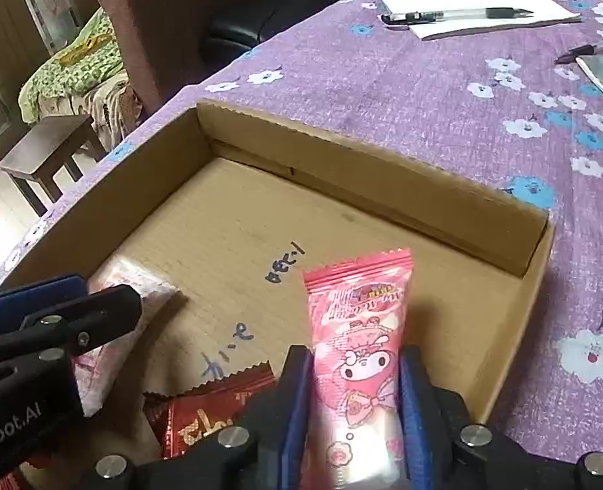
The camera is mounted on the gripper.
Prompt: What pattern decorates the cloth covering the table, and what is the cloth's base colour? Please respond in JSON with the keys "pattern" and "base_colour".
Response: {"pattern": "floral", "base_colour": "purple"}

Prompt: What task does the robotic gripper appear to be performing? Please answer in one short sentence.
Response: The gripper appears to be picking up or placing a small wrapped packet at an open cardboard box.

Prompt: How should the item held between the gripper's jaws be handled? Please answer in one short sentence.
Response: It should be held with light, even pressure so that the packaging is not torn and its contents are not crushed.

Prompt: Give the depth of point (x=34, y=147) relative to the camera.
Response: ~108.3 cm

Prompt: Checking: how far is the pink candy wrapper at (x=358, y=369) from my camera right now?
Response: ~10.5 cm

